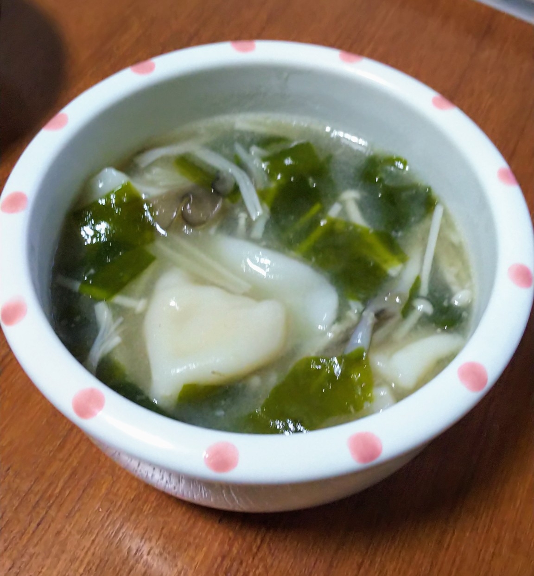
Prompt: Which is farther away in this picture, the soup broth at (261, 278) or the point at (302, 35)?
Response: The point at (302, 35)

Prompt: Which is farther away in this picture, the sliced mushroom cap at (200, 205) or the wakame seaweed piece at (315, 394)?
Response: The sliced mushroom cap

Prompt: How far does the gyoza dumpling wrapper at (207, 334) lie from the point of view of this shot?
Response: 19.4 cm

Prompt: What's the z-distance of the dumpling at (281, 286) from the camera?
Response: 21.0 cm

Prompt: What's the camera's distance to the point at (471, 256)?
Response: 21.0 cm

Prompt: Check whether the distance from the camera to the point at (230, 396) exceeds 9.6 cm. Reply YES or NO.
Response: YES

